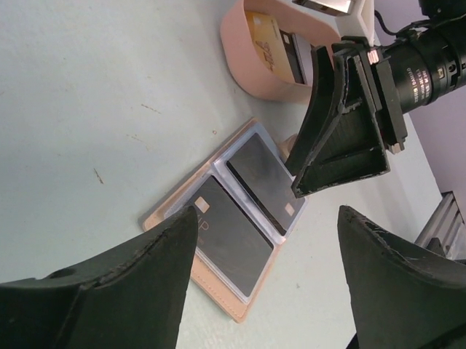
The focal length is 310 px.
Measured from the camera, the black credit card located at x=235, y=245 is 24.4 cm away.
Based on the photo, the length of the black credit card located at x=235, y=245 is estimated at 8.4 cm.
